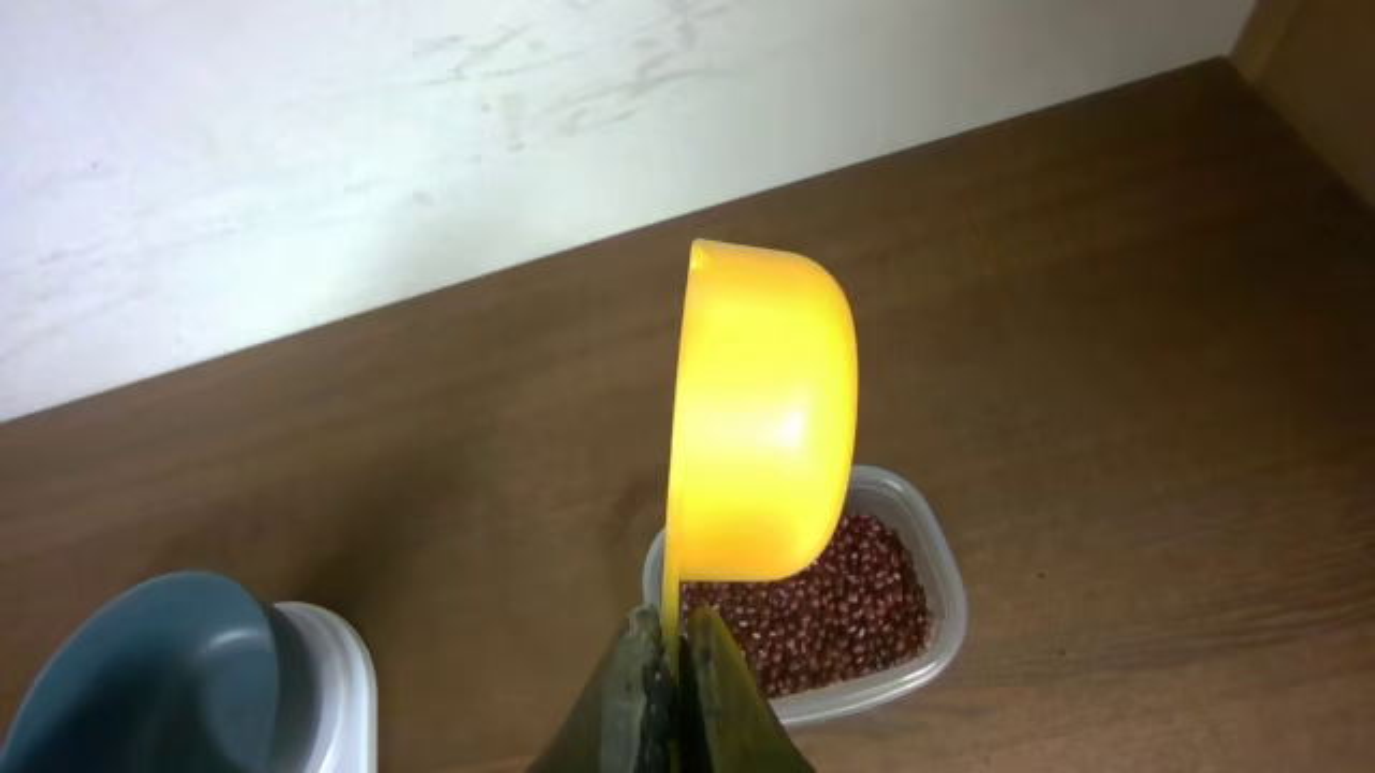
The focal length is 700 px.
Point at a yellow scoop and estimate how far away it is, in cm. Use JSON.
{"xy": [765, 351], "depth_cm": 10.1}
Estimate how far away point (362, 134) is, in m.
0.480
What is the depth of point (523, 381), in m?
0.553
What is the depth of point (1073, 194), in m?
0.536
